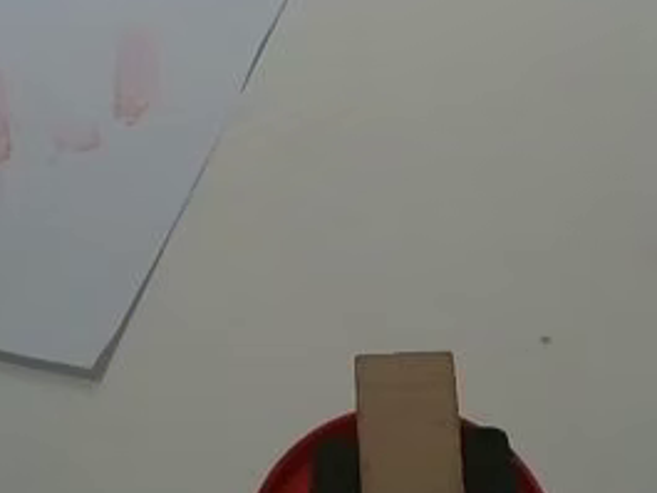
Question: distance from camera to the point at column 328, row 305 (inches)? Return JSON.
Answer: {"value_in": 10.1}

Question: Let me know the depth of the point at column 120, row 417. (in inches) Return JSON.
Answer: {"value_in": 9.4}

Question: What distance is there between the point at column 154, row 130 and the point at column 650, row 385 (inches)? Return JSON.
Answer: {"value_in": 6.2}

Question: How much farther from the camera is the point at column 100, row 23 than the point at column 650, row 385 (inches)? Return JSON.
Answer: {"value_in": 3.2}

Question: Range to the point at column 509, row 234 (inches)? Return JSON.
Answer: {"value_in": 10.4}

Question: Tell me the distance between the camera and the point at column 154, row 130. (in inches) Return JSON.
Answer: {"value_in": 11.5}

